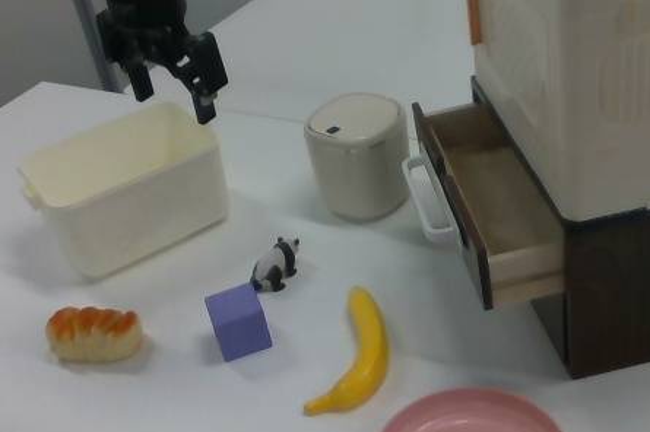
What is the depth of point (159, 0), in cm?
84.5
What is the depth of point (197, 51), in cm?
86.2
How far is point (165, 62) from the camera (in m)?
0.890
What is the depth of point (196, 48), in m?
0.859
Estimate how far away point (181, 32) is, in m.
0.882
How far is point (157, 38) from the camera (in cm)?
88.6
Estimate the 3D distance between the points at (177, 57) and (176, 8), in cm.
5.3
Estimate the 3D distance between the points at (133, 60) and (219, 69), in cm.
10.3
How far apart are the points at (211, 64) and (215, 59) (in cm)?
0.8
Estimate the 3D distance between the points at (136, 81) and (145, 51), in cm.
5.9
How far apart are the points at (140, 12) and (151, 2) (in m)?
0.014
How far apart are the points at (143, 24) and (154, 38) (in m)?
0.036
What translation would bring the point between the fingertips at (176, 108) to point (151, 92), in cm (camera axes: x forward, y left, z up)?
2.3, 3.3, 2.0
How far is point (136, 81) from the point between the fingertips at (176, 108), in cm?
5.2
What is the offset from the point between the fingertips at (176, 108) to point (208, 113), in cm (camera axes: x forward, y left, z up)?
-3.9, -4.3, -0.8
